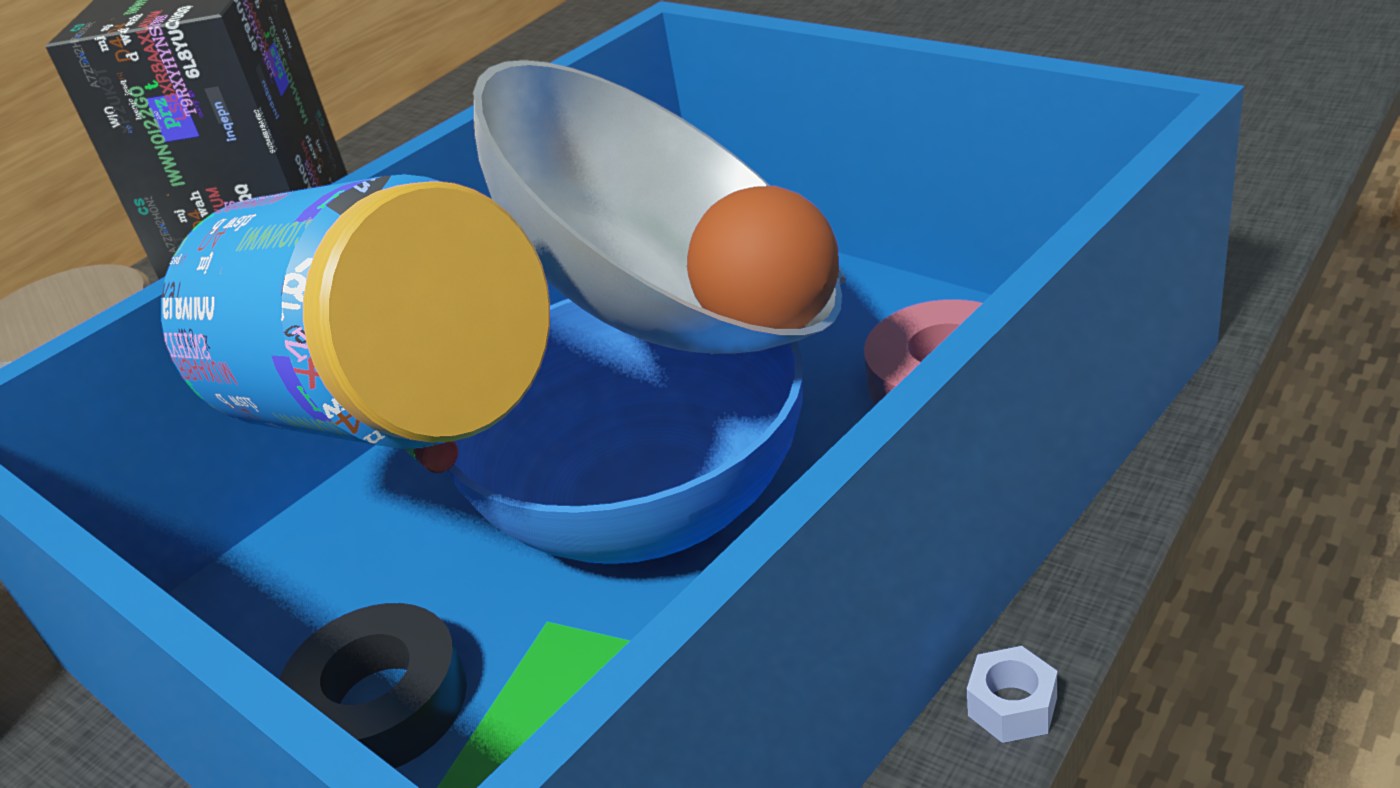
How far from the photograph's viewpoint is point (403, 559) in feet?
1.68

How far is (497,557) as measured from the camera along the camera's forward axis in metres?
0.51

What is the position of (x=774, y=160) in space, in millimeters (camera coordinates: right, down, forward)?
(38, -120, 644)

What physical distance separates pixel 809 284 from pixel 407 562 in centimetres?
20.1

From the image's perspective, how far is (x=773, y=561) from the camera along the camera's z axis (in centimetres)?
31.5

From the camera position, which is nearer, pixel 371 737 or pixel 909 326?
pixel 371 737

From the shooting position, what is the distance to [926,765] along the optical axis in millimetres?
399

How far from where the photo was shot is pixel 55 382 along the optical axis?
45.8cm

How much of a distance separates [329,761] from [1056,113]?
38.5 cm

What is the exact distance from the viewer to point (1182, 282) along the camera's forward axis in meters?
0.49

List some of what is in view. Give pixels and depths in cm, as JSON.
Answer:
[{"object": "ball", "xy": [763, 258], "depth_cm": 44.2}, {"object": "bowl", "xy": [631, 443], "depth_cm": 54.3}]

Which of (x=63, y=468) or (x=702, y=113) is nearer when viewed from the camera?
(x=63, y=468)

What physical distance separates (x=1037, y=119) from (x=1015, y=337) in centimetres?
17.8

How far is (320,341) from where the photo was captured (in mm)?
362

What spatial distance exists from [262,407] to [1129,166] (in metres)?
0.31

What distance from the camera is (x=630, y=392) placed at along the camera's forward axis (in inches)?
21.75

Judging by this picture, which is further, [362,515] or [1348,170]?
[1348,170]

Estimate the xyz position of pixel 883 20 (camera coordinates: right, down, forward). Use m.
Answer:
(0.131, -0.267, 0.900)
